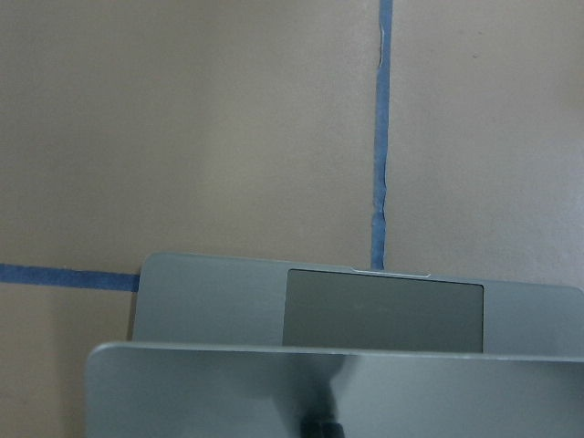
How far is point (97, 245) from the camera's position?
0.248 m

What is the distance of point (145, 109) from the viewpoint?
10.42 inches

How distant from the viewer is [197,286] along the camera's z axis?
248 millimetres

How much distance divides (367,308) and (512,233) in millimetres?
130

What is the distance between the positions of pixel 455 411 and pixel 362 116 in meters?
0.194

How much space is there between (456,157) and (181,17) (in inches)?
8.41

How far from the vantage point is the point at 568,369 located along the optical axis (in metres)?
0.194

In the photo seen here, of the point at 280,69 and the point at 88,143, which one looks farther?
the point at 280,69

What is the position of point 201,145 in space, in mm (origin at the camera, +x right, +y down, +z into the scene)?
(-58, -48, 269)

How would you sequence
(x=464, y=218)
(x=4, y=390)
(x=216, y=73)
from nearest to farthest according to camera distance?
1. (x=4, y=390)
2. (x=216, y=73)
3. (x=464, y=218)

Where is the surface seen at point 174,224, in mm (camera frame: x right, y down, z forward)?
(-72, 2, 259)

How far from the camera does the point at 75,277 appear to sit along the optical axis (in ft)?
0.795

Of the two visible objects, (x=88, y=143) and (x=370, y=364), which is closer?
(x=370, y=364)

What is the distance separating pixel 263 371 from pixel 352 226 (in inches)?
5.33

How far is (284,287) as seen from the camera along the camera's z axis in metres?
0.259

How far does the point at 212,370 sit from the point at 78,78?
198mm

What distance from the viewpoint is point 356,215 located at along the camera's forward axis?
286 mm

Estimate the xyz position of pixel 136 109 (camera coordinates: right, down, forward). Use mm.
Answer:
(-97, -70, 264)

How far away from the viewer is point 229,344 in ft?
0.811

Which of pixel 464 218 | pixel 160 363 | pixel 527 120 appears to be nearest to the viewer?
pixel 160 363

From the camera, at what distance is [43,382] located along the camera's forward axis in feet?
0.760

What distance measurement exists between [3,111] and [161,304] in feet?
0.479

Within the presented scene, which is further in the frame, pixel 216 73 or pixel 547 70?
pixel 547 70
